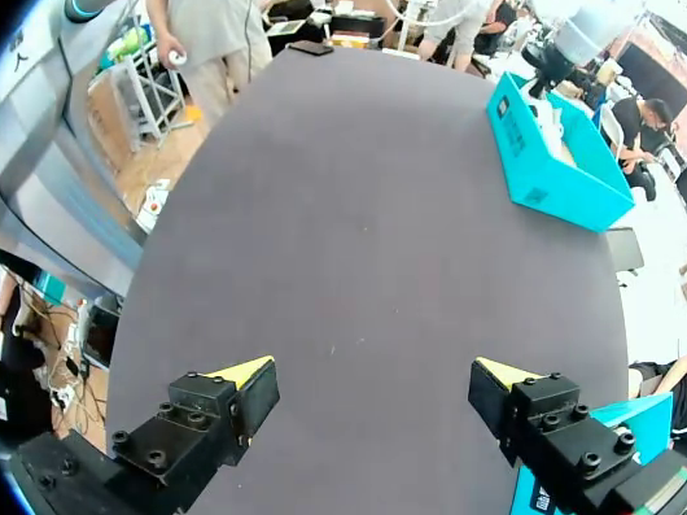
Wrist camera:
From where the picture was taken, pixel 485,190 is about 0.464 meters away.
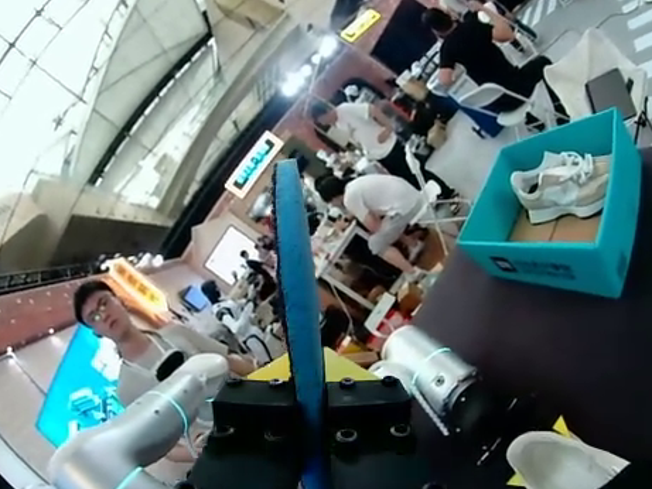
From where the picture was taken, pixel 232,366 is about 1.072 meters away.
